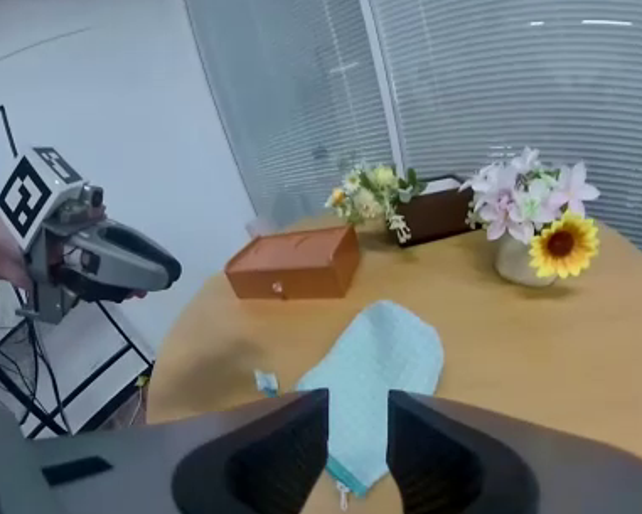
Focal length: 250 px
From the viewpoint of this photo, point (393, 105) is 80 cm away.
From the lens, point (329, 378) is about 27 cm away.
As for point (464, 423) and point (324, 396), the farther away is point (324, 396).
The Euclidean distance from point (393, 105) to point (464, 423) measures 96 cm.
The vector from point (324, 396) to point (391, 164) has a length of 96 cm.
A string stretched from point (329, 378) to point (245, 423) would measure 21 cm.
The camera sees point (528, 182) at a depth of 27 cm.
Given point (391, 164) and point (245, 423), the farther one from the lens is point (391, 164).
